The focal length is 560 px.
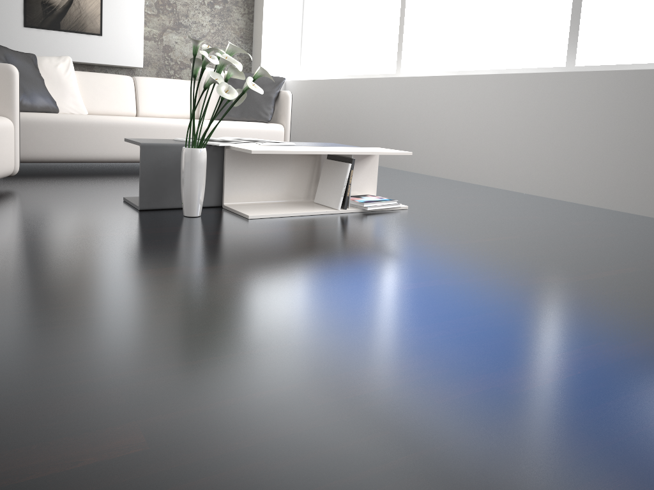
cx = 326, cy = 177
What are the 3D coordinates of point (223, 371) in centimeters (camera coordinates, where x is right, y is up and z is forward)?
(-20, -37, 108)

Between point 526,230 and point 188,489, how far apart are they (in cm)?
225

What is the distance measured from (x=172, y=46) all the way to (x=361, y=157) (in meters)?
4.33

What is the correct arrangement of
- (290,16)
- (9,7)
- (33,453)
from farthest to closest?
(290,16)
(9,7)
(33,453)

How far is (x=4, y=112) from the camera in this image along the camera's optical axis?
9.86 feet

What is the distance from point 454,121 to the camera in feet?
15.4

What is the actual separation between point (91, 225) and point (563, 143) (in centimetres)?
303

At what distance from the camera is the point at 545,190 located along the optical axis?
3.95 meters

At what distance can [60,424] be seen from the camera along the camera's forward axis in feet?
2.87

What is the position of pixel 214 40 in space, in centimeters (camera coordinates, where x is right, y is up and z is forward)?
(-140, 171, 700)

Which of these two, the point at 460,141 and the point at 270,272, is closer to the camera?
the point at 270,272

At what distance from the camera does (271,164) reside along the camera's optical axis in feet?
9.53

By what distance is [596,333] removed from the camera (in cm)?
140

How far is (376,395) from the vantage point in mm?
1024

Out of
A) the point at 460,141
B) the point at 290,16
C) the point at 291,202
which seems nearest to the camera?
the point at 291,202

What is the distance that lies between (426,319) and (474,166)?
3.26 m

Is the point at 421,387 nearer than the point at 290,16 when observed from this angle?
Yes

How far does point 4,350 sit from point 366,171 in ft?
7.70

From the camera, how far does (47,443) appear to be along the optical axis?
0.83 m

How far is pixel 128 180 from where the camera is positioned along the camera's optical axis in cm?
356

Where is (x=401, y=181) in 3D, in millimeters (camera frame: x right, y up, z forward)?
(580, -31, 4384)

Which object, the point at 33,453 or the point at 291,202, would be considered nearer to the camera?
the point at 33,453

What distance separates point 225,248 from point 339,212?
0.93 m
